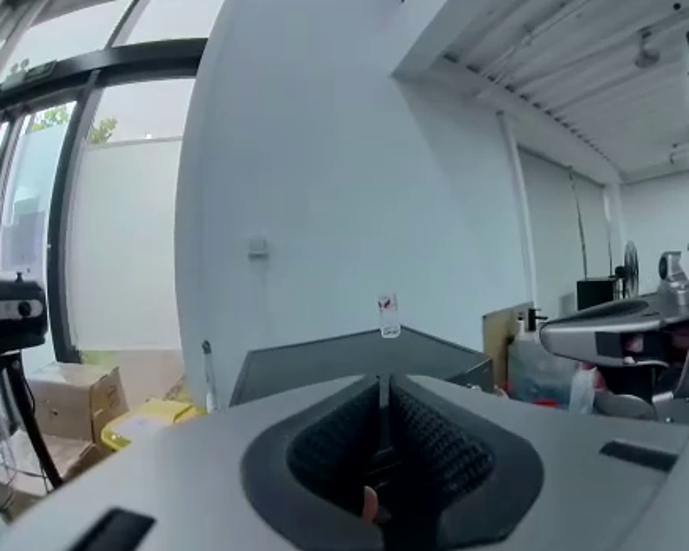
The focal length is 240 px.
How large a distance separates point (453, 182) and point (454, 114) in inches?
25.40

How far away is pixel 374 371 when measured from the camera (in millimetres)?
596

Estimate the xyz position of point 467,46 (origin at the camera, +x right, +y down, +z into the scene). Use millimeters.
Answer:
(912, -1838, 1252)

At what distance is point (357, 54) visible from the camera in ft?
4.278

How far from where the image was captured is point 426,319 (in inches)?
55.81

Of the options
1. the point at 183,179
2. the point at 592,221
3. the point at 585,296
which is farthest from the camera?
the point at 592,221

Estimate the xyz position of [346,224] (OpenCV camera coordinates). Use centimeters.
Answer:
(0.5, -27.5, 128.2)

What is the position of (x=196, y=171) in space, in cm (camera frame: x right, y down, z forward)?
(-75.6, -50.1, 106.4)

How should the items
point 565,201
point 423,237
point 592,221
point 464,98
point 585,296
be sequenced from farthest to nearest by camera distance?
point 592,221 → point 565,201 → point 585,296 → point 464,98 → point 423,237

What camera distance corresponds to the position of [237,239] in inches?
44.50

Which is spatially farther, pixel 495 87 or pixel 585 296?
pixel 585 296

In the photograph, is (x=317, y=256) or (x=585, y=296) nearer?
(x=317, y=256)

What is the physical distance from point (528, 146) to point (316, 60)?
2.493 meters

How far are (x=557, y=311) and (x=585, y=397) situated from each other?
1359 millimetres

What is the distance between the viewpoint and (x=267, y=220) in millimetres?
1170

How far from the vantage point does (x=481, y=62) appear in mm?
1375

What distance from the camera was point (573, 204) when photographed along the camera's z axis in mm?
2371

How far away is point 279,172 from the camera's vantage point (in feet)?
3.885

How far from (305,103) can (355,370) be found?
1416 mm

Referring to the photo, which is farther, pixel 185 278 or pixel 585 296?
pixel 585 296

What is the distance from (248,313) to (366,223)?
775 millimetres

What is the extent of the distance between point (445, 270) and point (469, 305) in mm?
328

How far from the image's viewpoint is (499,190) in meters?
1.654
